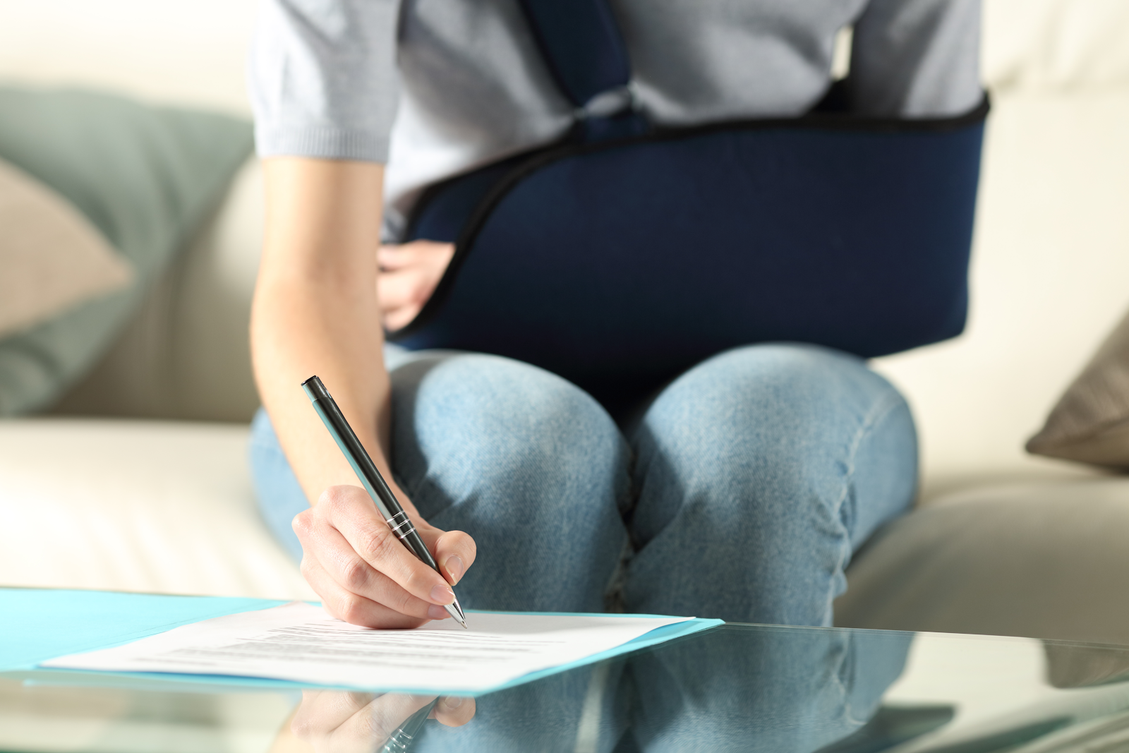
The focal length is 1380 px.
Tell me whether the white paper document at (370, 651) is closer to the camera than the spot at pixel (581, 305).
Yes
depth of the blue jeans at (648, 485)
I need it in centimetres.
About 82.6 cm
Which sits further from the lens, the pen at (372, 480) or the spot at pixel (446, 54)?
The spot at pixel (446, 54)
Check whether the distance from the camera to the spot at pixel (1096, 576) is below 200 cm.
Yes
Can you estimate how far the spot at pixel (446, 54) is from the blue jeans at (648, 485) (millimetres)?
About 345 mm
